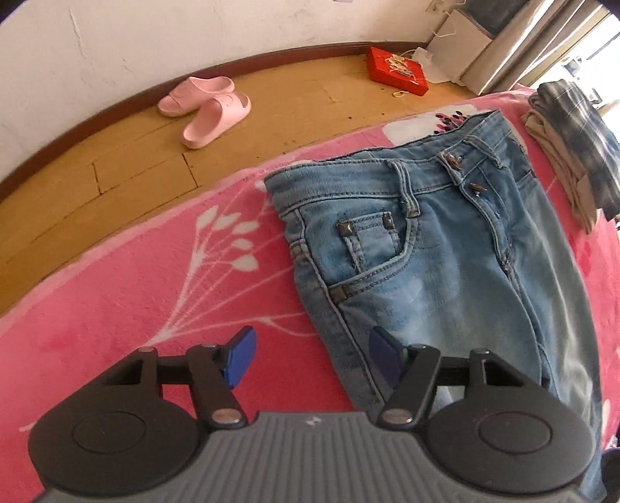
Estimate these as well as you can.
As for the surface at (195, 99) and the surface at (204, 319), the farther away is the surface at (195, 99).
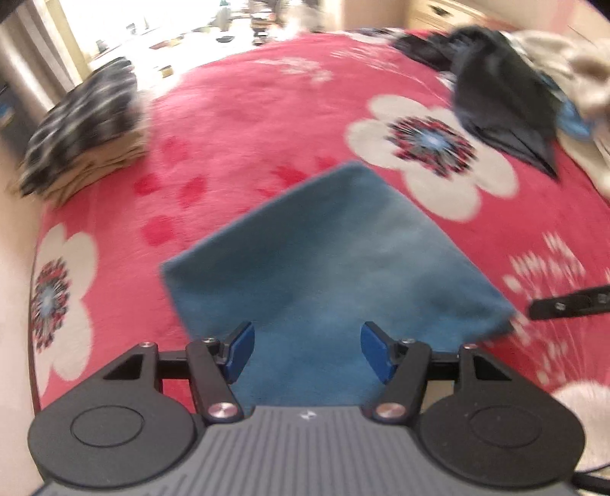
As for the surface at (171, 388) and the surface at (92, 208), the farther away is the surface at (92, 208).
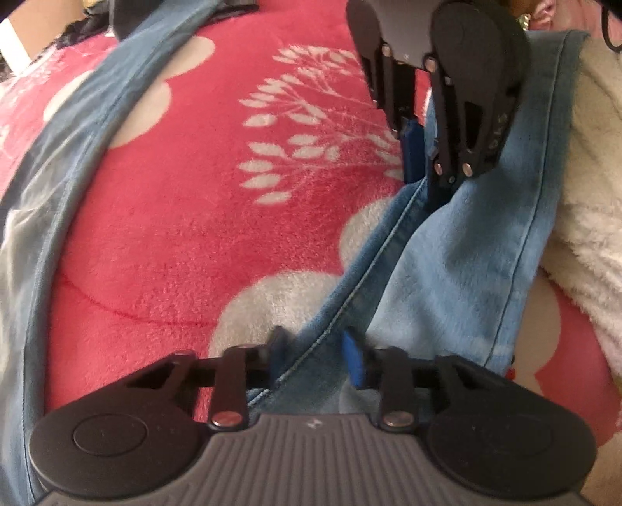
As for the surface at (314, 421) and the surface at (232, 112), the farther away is the surface at (232, 112).
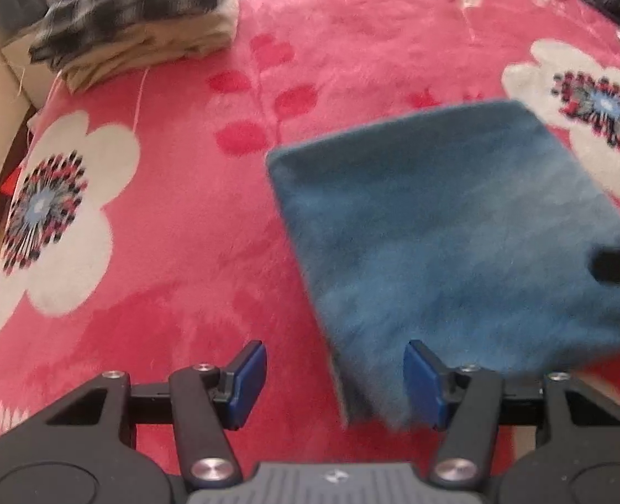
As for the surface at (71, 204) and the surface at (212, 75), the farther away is the surface at (212, 75).
